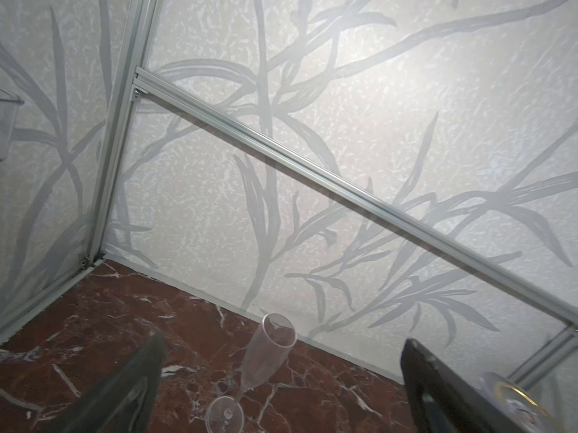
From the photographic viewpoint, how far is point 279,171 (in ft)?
1.761

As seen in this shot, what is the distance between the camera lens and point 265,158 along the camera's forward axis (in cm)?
52.8

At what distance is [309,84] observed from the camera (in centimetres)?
47.8

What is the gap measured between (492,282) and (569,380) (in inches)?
12.71

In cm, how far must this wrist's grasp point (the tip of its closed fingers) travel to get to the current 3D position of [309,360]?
58.5

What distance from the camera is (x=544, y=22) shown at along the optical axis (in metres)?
0.447

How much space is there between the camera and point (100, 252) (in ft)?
1.892

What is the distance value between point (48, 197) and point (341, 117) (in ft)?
1.820

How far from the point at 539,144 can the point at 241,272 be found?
2.325 ft

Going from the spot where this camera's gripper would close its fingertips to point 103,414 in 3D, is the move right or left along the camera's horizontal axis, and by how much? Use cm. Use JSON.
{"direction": "left", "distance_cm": 4.6}

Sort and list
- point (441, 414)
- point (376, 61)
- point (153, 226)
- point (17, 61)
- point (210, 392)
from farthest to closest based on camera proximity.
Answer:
point (153, 226), point (376, 61), point (210, 392), point (17, 61), point (441, 414)

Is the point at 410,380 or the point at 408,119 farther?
the point at 408,119

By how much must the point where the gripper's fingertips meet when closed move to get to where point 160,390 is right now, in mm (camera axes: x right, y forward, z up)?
(-210, 304, -221)

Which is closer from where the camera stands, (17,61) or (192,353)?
(17,61)

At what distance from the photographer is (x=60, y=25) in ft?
1.012

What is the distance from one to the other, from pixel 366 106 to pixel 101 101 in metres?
0.500

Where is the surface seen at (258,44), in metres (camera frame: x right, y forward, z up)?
(-0.059, 0.452, 0.301)

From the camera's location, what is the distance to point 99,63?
1.278 ft

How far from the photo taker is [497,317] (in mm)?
682

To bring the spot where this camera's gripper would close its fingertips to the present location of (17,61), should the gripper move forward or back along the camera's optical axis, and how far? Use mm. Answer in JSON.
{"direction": "forward", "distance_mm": 185}

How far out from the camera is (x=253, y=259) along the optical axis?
2.010 ft

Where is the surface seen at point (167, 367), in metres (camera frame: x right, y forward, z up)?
(-0.221, 0.431, -0.255)

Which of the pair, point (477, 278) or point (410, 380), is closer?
point (410, 380)

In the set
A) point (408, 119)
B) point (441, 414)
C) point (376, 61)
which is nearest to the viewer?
point (441, 414)

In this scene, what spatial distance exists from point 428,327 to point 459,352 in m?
0.137

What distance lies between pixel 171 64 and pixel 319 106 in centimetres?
29.7

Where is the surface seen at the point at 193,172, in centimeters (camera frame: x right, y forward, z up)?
(-21.3, 53.2, 9.1)
